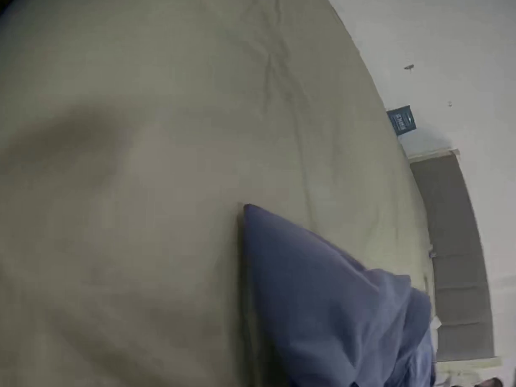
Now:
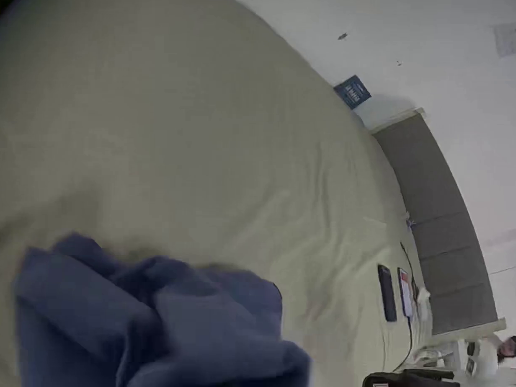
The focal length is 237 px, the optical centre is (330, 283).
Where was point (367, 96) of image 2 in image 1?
[413, 127]
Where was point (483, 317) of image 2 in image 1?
[481, 353]
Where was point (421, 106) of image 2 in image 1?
[457, 148]
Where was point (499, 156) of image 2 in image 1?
[512, 206]
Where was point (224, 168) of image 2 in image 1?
[359, 172]
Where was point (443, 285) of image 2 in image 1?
[450, 318]
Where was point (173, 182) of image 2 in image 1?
[338, 170]
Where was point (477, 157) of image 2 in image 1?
[492, 204]
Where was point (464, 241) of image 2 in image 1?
[476, 280]
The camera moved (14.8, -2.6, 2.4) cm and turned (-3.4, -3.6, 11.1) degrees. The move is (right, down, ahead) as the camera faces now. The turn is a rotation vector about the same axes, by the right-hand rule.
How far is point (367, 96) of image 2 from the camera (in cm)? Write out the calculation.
Match in image 1: (413, 127)
Lens distortion: too large to triangulate
Estimated depth ≈ 98.7 cm
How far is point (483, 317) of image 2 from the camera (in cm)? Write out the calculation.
Match in image 1: (481, 353)
Lens distortion: too large to triangulate
Estimated depth ≈ 83.0 cm
